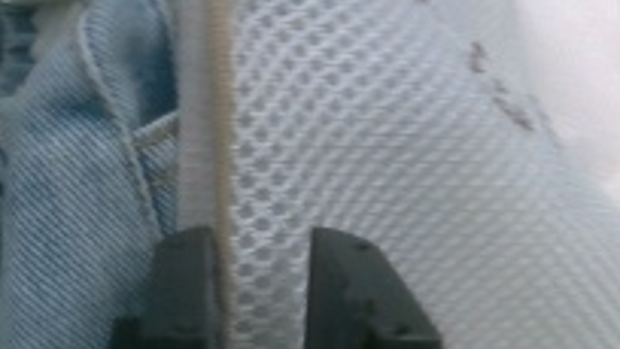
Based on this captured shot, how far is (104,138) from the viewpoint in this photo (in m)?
0.124

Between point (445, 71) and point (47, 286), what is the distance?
9.4 centimetres

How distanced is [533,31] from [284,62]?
0.268 meters

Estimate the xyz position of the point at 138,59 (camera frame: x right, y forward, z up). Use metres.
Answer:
(-0.034, 0.131, 0.023)

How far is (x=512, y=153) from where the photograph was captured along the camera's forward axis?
6.32 inches

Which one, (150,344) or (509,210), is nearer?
(150,344)

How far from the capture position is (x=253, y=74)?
10.9 centimetres

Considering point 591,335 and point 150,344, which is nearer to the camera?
point 150,344

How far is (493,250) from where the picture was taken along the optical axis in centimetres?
14.3

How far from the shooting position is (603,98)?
1.129ft

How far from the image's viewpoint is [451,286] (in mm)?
135

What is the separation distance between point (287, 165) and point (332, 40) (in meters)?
0.027

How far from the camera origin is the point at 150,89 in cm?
12.9

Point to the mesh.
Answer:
(405, 132)

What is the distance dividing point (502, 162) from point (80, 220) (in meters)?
0.094

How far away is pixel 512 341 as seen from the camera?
0.476ft

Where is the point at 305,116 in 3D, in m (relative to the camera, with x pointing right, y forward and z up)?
(-0.001, 0.111, 0.009)

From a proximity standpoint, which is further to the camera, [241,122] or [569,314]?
[569,314]
